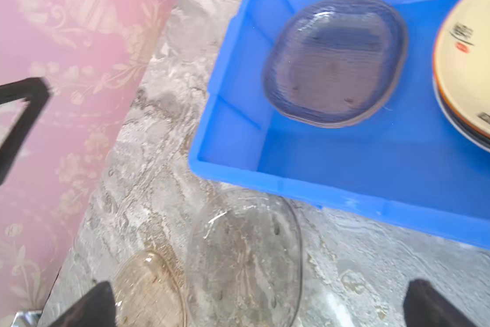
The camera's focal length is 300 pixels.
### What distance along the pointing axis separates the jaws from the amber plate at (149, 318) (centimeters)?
approx. 16.3 centimeters

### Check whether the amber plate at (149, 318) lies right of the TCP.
no

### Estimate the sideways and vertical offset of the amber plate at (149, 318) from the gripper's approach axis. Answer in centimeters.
13.1 centimeters left, 26.4 centimeters down

